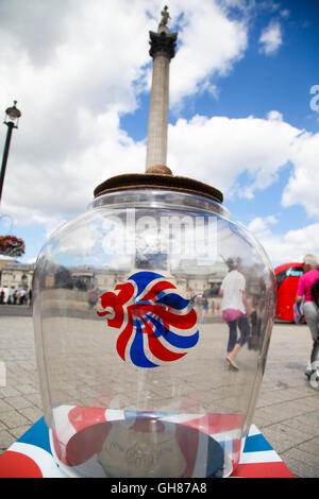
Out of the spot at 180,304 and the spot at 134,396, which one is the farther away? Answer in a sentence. Comparing the spot at 134,396 and the spot at 180,304, the more distant object is the spot at 134,396.
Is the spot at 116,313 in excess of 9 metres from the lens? No.
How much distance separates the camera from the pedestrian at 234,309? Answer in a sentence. From the viewpoint of this photo, the pedestrian at 234,309 is 4.77 metres away.
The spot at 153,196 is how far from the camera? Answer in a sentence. The camera is separated from the spot at 153,196 by 5.17 metres.
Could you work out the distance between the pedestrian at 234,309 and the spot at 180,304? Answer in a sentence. The spot at 180,304 lies at a distance from the pedestrian at 234,309 of about 0.75 metres.
